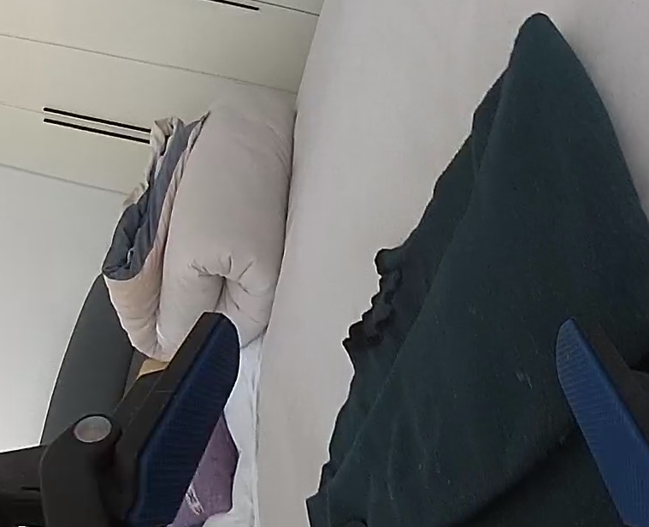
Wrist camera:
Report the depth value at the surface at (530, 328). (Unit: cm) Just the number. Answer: 19.2
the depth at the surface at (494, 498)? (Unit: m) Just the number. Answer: 0.209
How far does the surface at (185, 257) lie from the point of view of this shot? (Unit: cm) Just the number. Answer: 120.1
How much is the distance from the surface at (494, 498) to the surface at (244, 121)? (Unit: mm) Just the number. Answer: 1330
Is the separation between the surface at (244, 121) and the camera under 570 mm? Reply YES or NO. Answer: NO
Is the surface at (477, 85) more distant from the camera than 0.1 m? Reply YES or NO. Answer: YES
